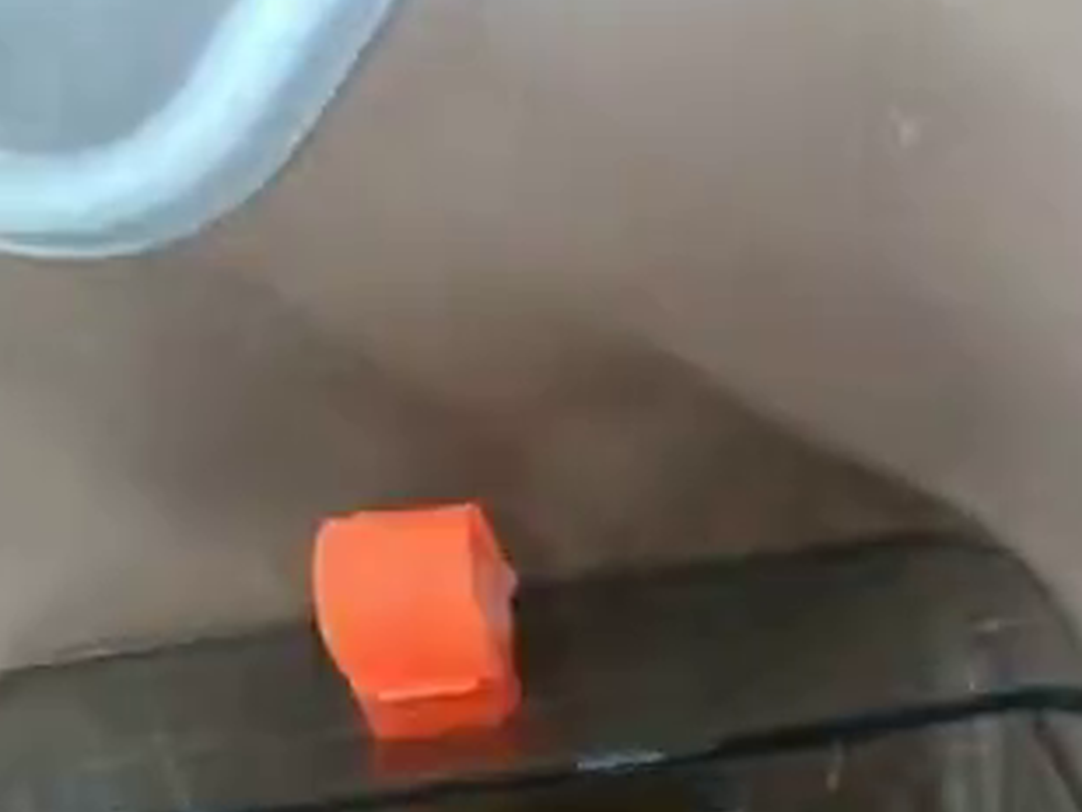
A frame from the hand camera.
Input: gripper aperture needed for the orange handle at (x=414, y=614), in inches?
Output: ~0.7 in
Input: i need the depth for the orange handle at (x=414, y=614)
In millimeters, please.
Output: ~120 mm
